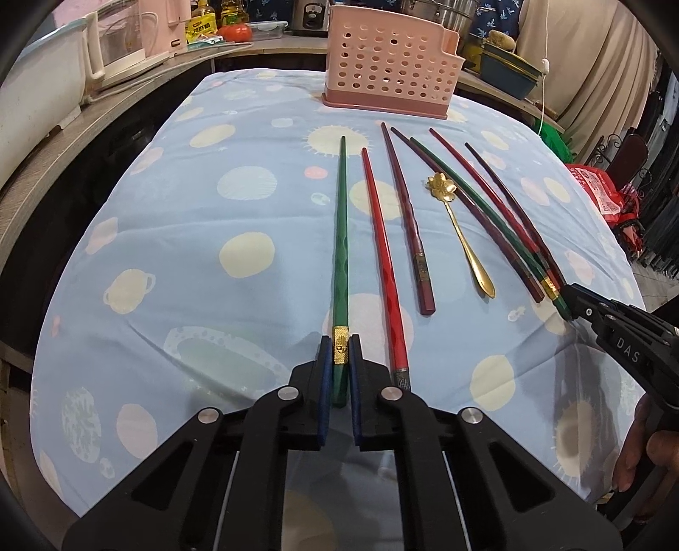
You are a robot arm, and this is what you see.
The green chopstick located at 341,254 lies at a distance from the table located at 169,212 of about 5.4 in.
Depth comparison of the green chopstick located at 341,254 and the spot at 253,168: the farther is the spot at 253,168.
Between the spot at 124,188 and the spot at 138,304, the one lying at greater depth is the spot at 124,188.
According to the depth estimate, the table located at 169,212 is 6.6 in from the camera.
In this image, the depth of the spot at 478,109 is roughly 15.4 in.
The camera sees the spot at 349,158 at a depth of 8.6 in.
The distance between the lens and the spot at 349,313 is 5.5 in.
